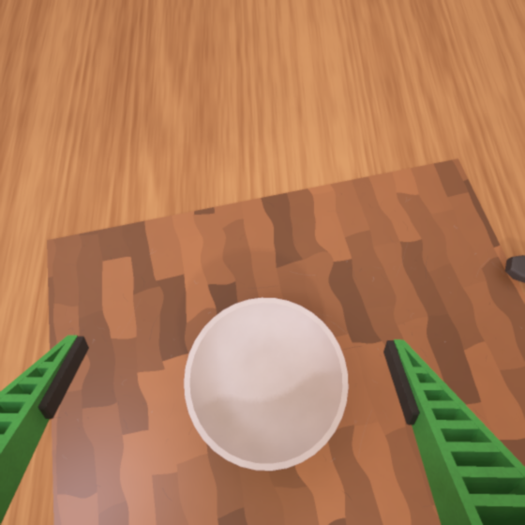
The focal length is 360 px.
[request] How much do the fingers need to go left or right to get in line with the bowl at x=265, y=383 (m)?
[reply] 0.010m right
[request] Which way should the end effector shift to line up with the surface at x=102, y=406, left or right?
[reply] left
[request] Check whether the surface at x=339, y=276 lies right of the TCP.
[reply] yes
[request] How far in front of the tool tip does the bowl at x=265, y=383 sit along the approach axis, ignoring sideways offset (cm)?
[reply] approximately 4.5cm
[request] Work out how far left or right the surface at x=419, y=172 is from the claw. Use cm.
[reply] 12.2cm right
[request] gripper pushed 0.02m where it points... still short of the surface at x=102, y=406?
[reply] yes
